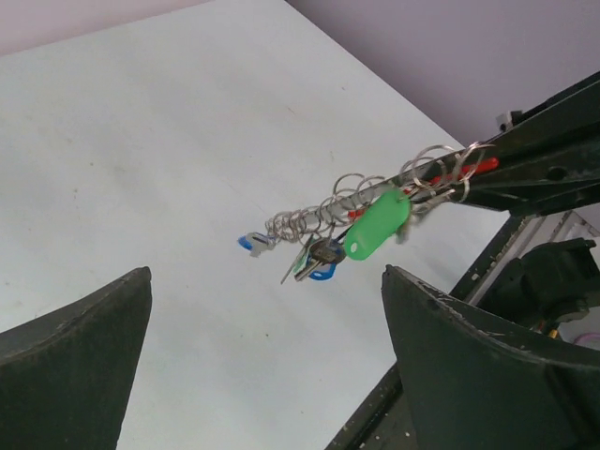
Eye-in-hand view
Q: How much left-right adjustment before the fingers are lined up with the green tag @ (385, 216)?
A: 6.5 cm right
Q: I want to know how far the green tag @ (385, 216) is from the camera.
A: 22.1 cm
